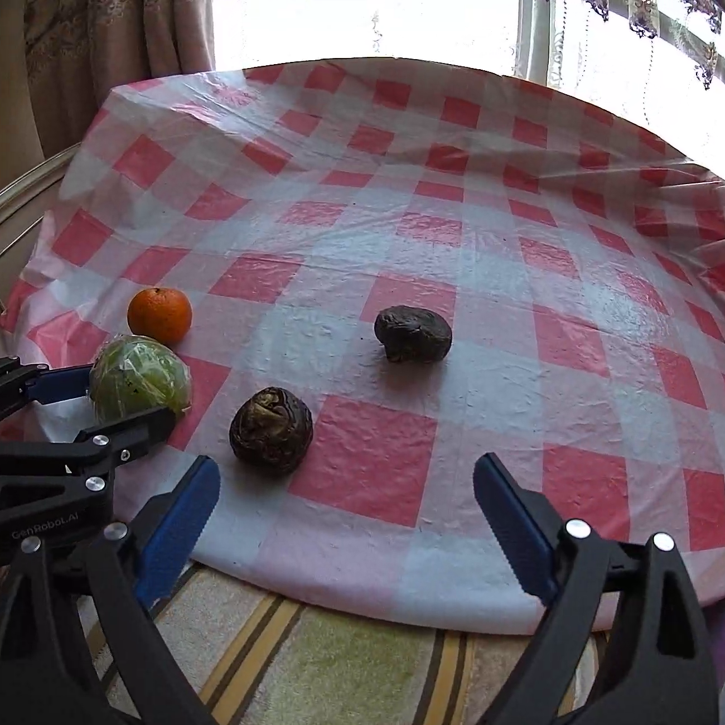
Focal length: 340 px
Operator: If the image were rotated 180 degrees, which side of the green fruit at pixel column 136, row 373 would the dark wrinkled fruit at pixel column 270, row 434 be on, left or right? Return JSON.
Robot: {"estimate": "left"}
Operator: Suppose the frame were flipped horizontally; would the dark wrinkled fruit at pixel column 270, row 434 then be rightward of the green fruit at pixel column 136, row 373? Return JSON.
Robot: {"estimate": "no"}
